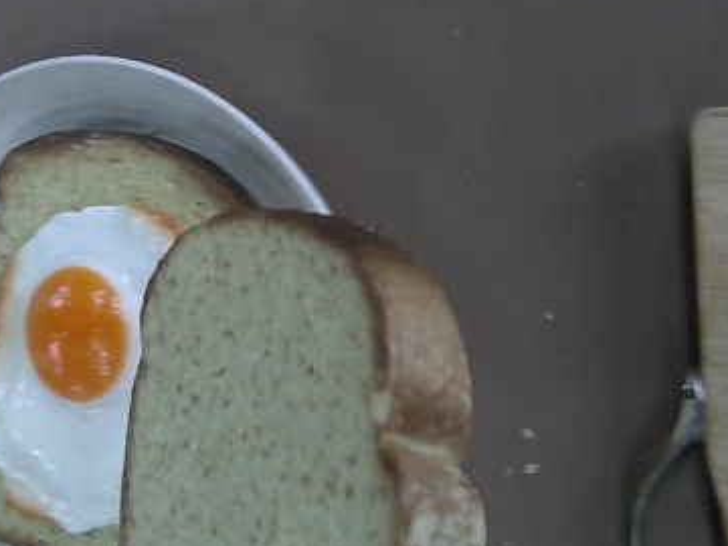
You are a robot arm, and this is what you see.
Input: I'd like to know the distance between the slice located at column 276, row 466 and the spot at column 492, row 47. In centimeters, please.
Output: 14.7
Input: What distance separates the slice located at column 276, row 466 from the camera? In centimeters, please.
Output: 14.4
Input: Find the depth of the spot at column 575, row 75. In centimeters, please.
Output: 24.3
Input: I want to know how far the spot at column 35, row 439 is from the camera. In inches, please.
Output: 11.7
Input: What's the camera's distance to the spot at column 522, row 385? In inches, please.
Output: 10.1
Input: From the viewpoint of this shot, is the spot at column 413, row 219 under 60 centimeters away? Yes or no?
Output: yes
